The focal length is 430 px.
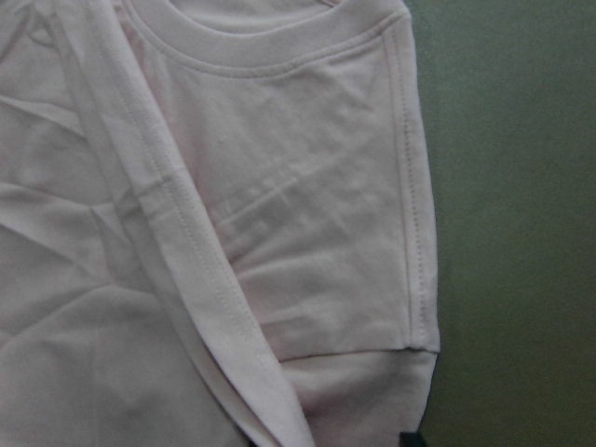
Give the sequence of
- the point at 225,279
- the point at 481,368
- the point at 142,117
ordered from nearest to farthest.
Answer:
the point at 481,368 < the point at 225,279 < the point at 142,117

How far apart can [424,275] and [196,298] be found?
8.8 centimetres

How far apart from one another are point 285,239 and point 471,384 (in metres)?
0.084

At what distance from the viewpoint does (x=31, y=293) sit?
18.9 cm

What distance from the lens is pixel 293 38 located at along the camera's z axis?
0.615 ft

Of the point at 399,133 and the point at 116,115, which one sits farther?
the point at 116,115

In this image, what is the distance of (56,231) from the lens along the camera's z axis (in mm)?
193

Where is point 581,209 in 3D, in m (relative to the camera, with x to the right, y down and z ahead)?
(0.099, -0.005, 0.151)

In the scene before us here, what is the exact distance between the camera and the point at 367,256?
0.163 meters

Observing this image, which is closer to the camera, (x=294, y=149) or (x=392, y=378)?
(x=392, y=378)

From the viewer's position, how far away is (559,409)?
0.140 m

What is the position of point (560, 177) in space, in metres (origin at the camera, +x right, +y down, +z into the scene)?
(0.094, -0.016, 0.155)

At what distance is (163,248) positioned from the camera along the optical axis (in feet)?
0.586

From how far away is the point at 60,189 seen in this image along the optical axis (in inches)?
7.78

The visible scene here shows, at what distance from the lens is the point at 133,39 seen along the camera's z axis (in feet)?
0.674

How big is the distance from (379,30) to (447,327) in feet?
0.401

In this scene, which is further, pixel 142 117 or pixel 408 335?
pixel 142 117

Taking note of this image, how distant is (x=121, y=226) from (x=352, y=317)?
10.6cm

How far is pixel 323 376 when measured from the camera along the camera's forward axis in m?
0.157

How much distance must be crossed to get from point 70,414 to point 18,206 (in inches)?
3.84

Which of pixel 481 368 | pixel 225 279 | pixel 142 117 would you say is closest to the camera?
pixel 481 368

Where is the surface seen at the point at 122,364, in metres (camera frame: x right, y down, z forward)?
(-0.071, 0.058, 0.174)

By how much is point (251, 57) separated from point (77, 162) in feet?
0.306
